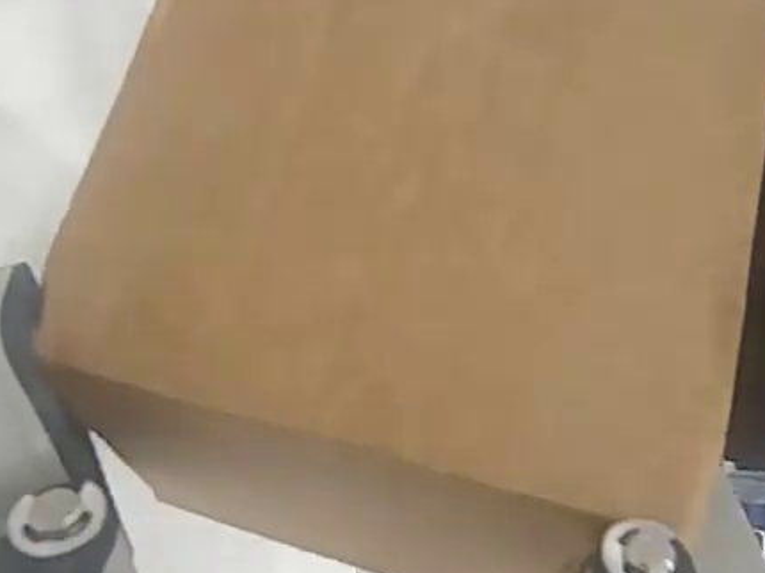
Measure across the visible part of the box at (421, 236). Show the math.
Physical size ≈ 8.0 cm
Opposite edges: (90, 158), (743, 313)
Size in the image = √((743 − 90)² + (313 − 158)²) = 671 px
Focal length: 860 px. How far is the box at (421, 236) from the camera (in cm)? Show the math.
Depth = focal length × physical size ÷ size in the image = 860 × 8.0 ÷ 671 = 10.3 cm
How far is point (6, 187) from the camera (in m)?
0.187
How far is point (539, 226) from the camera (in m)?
0.100
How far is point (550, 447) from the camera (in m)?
0.093
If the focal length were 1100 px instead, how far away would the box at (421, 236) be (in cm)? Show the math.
Depth = focal length × physical size ÷ size in the image = 1100 × 8.0 ÷ 671 = 13.1 cm
